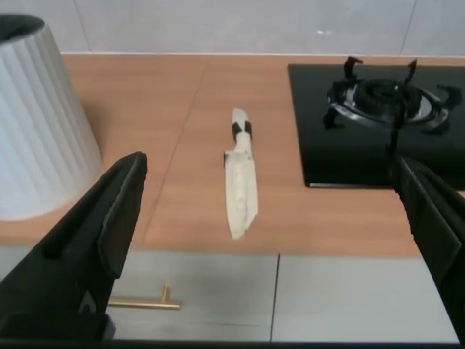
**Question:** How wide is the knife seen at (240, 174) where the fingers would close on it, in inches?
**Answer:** 1.6in

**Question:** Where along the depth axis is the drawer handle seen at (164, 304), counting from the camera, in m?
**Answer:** 0.469m

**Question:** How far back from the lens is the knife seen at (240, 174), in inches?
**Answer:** 17.5in

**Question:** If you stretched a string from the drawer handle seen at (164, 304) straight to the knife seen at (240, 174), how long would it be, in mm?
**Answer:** 222mm

